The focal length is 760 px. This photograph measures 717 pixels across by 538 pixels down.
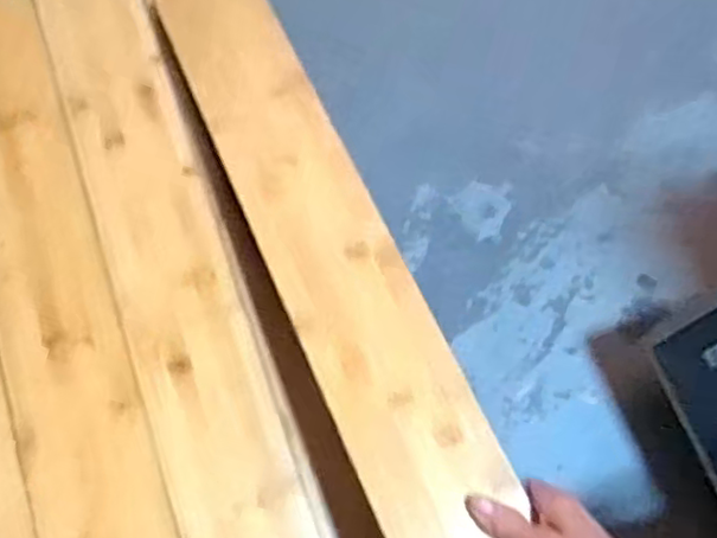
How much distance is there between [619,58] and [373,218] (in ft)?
4.292

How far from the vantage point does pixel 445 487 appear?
60.7cm

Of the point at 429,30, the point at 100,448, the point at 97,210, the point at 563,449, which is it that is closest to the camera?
the point at 100,448

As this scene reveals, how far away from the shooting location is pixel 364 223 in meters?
0.713

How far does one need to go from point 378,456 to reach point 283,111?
0.360 m

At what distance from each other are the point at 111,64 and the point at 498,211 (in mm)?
949

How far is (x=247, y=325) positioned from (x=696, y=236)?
123.9 centimetres

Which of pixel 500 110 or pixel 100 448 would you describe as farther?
pixel 500 110

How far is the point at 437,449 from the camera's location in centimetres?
62.1

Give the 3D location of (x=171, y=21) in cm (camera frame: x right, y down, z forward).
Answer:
(-20.8, -27.4, 83.7)

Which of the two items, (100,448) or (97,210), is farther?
(97,210)

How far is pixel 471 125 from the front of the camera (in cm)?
167.7

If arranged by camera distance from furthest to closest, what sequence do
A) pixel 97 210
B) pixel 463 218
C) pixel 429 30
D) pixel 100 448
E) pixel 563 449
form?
pixel 429 30, pixel 463 218, pixel 563 449, pixel 97 210, pixel 100 448

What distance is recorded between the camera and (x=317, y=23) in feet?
6.093

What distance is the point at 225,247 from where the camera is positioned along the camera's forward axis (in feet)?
2.464

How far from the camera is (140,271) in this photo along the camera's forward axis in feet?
2.397

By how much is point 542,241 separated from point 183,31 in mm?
956

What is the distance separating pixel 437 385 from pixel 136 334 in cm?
28.4

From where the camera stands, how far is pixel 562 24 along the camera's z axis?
180.9cm

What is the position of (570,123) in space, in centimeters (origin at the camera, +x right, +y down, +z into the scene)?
(46.5, -31.9, 171.5)

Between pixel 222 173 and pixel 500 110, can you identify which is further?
pixel 500 110

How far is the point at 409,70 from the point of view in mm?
1787

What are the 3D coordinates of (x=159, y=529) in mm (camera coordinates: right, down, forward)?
(-172, 225, 651)
